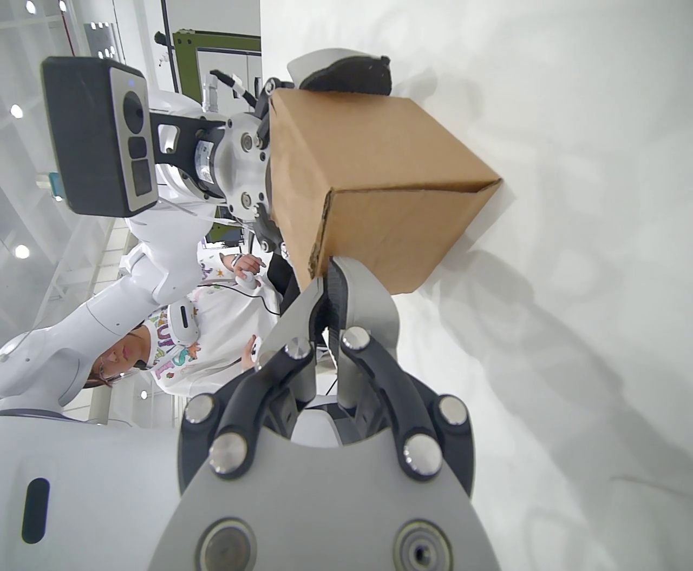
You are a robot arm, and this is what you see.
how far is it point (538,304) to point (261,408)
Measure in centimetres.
11.2 centimeters
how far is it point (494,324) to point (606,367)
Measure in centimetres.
4.7 centimeters
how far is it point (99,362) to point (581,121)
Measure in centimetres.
100.0 centimeters
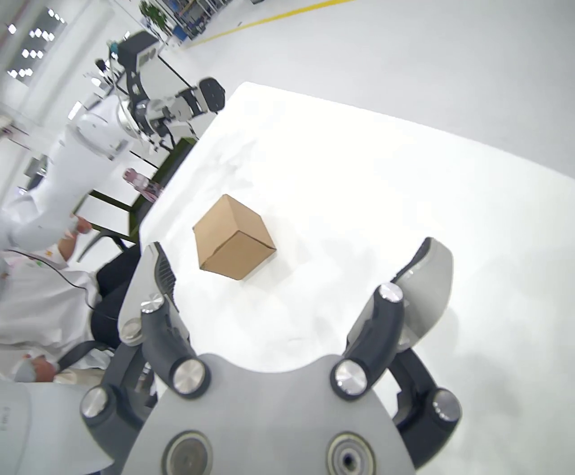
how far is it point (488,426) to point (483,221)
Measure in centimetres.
16.6 centimeters
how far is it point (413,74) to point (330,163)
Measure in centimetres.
117.2 centimeters
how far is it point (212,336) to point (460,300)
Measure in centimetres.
33.8 centimeters
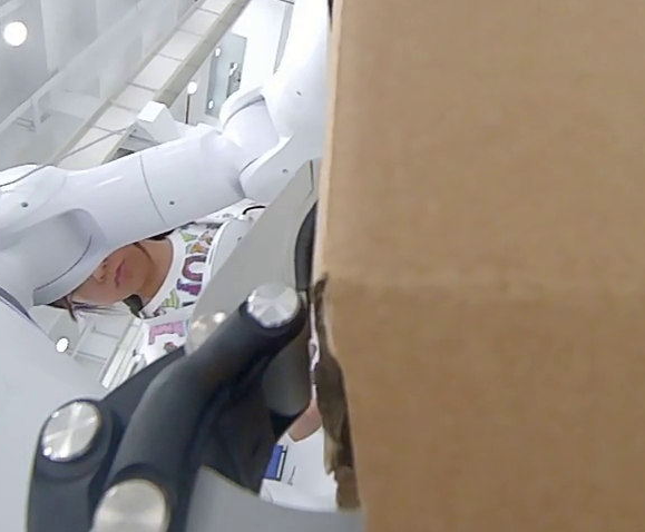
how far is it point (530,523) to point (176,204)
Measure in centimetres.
55.7 centimeters
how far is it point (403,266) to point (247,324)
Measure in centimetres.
3.2 centimeters
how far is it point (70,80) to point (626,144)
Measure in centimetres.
648.5 centimeters
